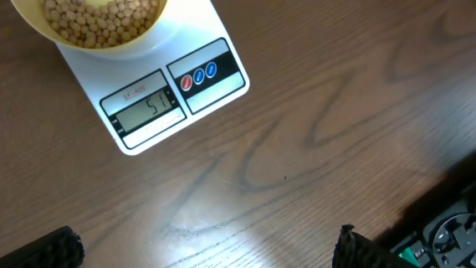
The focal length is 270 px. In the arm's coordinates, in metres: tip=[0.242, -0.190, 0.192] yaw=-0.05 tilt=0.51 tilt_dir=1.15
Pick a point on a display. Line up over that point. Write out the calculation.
Display: pixel (151, 107)
Spot straight below the gripper: (171, 185)
Error right in the picture ≈ -0.022 m
Error up in the picture ≈ 0.079 m
Picture right, in the arm's axes = (cos(yaw), sin(yaw)) = (cos(-0.05), sin(-0.05)) = (0.999, -0.050)
Picture up, in the arm's axes = (-sin(yaw), cos(yaw)) = (0.050, 0.999)
Move = error right * picture right + error up * picture up = -0.022 * (0.999, -0.050) + 0.079 * (0.050, 0.999) = (-0.018, 0.080) m
New position = tip + move = (0.242, -0.190) + (-0.018, 0.080) = (0.224, -0.110) m
Distance to move = sqrt((-0.018)^2 + 0.080^2) = 0.082 m
Lined up to begin with (within 0.02 m)? 0.082 >= 0.02, so no
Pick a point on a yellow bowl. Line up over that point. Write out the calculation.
Yellow bowl: pixel (28, 13)
Spot straight below the gripper: (171, 185)
Error right in the picture ≈ -0.113 m
Error up in the picture ≈ 0.136 m
Picture right, in the arm's axes = (cos(yaw), sin(yaw)) = (cos(-0.05), sin(-0.05)) = (0.999, -0.050)
Picture up, in the arm's axes = (-sin(yaw), cos(yaw)) = (0.050, 0.999)
Move = error right * picture right + error up * picture up = -0.113 * (0.999, -0.050) + 0.136 * (0.050, 0.999) = (-0.106, 0.142) m
New position = tip + move = (0.242, -0.190) + (-0.106, 0.142) = (0.136, -0.048) m
Distance to move = sqrt((-0.106)^2 + 0.142^2) = 0.177 m
Lined up to begin with (within 0.02 m)? 0.177 >= 0.02, so no
